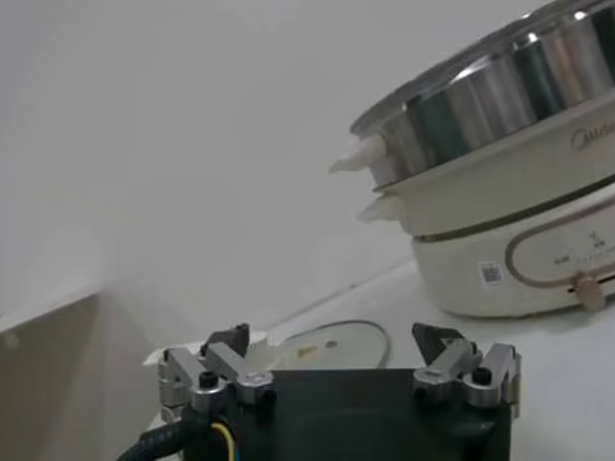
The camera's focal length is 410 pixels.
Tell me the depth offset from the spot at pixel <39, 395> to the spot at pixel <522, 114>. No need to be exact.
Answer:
Just about -45 centimetres.
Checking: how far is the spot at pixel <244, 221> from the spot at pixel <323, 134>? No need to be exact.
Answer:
Looks like 20 centimetres.
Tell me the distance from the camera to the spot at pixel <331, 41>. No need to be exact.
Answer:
Around 71 centimetres.
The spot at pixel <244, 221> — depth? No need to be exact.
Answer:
Around 73 centimetres.
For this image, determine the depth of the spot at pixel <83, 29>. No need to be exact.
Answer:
69 centimetres, roughly.
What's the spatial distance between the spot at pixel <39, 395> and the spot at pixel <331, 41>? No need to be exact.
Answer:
Looks like 81 centimetres.
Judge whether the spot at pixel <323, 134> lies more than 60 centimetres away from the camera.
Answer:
yes
